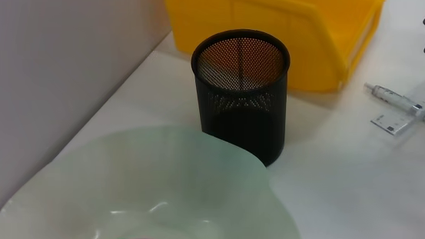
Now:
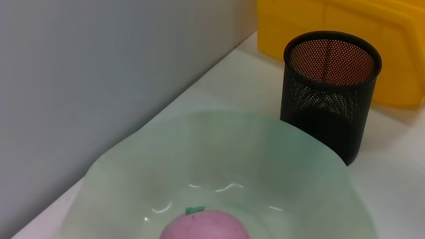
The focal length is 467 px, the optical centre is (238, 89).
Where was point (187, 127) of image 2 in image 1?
[100, 152]
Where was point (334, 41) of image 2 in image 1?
[244, 39]
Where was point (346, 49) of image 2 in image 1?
[256, 46]
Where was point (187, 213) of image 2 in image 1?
out of view
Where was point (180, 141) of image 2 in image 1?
[95, 168]
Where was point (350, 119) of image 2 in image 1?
[268, 119]
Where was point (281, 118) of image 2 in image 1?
[201, 125]
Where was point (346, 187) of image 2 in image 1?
[267, 193]
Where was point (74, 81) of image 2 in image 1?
out of view
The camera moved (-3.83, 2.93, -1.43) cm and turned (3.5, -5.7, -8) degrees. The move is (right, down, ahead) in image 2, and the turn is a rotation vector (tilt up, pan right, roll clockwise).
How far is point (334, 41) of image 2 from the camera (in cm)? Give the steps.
Same point in image 1: (244, 39)
Lens distortion: small
Without the rotation = (244, 39) rotated by (-3.5, 5.7, 8) degrees = (295, 72)
Parallax in x = 295 - 334 = -39 px
Pixels from centre = 295 - 238 = 57 px
Depth = (focal length * move right - pixels from centre * move ahead) / parallax = (467 * (-3.83) - 57 * (-1.43)) / (-39) = (-1788.61 - (-81.51)) / (-39) = -1707.1 / (-39) = 43.8 cm
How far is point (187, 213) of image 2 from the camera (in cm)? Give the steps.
Same point in image 1: out of view, so can't triangulate
Depth: about 34.5 cm
